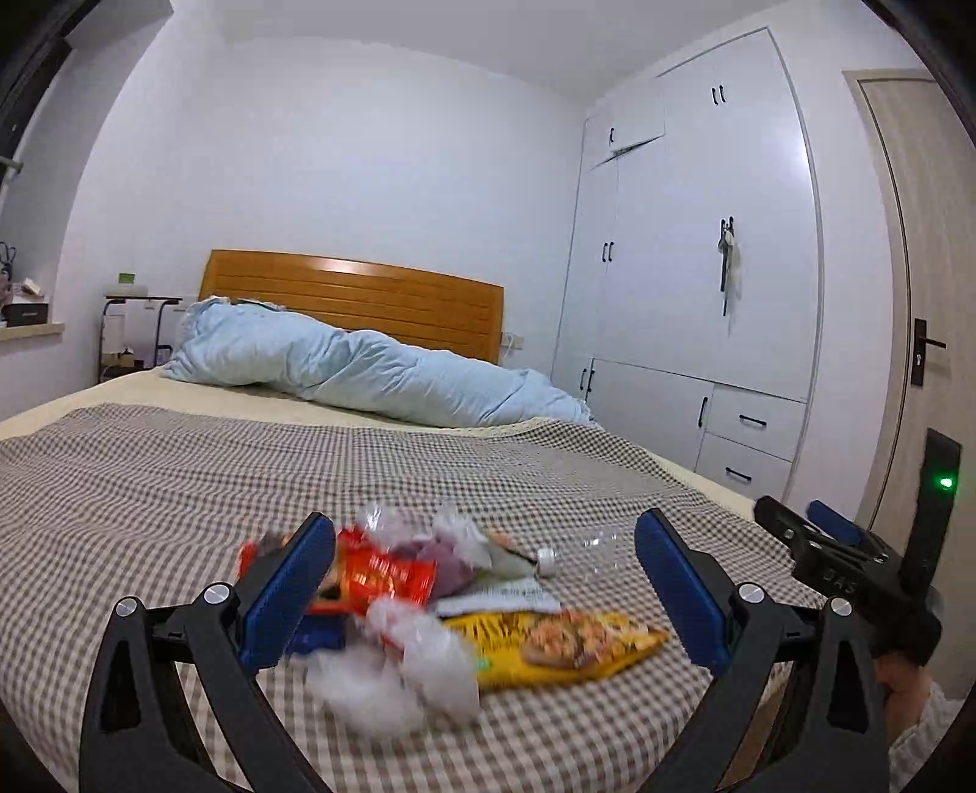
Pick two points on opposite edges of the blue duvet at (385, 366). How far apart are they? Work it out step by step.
Actual size: about 22.1 cm
Opposite edges: (377, 414), (390, 337)
Size in the image = sqrt((390 - 377)^2 + (414 - 337)^2) = 78 px
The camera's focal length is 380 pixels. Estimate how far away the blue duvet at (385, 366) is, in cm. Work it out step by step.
Distance from the camera = focal length * actual size / size in the image = 380 * 22.1 / 78 = 107.7 cm
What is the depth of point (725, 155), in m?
1.125
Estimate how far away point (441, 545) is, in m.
0.312
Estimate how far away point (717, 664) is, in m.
0.053
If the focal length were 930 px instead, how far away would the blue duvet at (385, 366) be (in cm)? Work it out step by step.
Distance from the camera = focal length * actual size / size in the image = 930 * 22.1 / 78 = 263.5 cm
